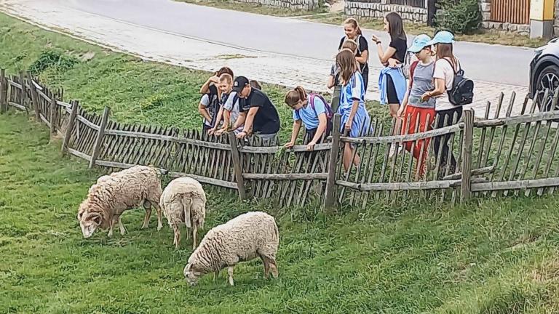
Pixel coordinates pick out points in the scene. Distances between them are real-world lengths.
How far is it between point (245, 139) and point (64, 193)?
10.5 ft

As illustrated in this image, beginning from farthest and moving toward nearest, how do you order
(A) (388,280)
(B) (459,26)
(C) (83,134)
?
(B) (459,26), (C) (83,134), (A) (388,280)

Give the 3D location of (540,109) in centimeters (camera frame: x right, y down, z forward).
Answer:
(256, -47, 757)

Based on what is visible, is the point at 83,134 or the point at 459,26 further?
the point at 459,26

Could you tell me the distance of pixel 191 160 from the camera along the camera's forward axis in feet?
34.8

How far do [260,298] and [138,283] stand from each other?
1.42 metres

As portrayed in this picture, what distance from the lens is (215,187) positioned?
33.7 ft

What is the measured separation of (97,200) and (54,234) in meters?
0.82

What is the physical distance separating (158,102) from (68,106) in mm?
2269

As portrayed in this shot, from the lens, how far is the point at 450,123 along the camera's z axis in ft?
26.5

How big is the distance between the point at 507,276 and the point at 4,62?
20094mm

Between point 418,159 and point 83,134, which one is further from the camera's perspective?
point 83,134

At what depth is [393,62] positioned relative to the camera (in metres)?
9.62

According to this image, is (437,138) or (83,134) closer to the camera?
(437,138)

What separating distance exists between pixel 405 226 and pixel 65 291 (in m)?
3.45

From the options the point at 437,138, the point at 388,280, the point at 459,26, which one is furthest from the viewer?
the point at 459,26

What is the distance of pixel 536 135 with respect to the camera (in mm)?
7324

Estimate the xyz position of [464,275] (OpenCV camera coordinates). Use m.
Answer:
(1.53, 0.98, 6.38)

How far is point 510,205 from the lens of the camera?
7.17 meters

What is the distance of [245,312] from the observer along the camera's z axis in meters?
6.78

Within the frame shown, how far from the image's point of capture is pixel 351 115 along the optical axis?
8.69m

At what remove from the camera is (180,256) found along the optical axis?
8.54 meters

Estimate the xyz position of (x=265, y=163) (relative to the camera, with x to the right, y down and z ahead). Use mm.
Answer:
(-177, 86, 9633)
